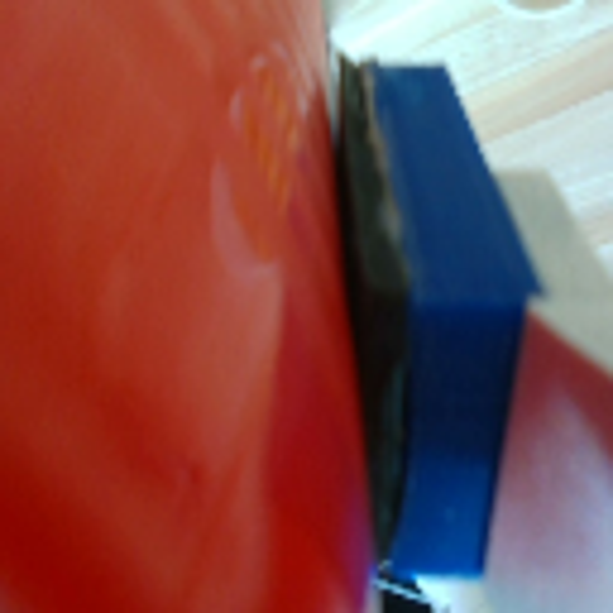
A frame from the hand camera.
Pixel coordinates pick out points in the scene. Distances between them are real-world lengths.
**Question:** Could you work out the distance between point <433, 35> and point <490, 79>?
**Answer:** 0.044 metres

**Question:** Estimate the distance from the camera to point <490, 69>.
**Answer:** 0.372 metres

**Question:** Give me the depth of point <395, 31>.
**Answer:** 0.360 metres

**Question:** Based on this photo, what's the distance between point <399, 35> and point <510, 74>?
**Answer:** 0.073 metres

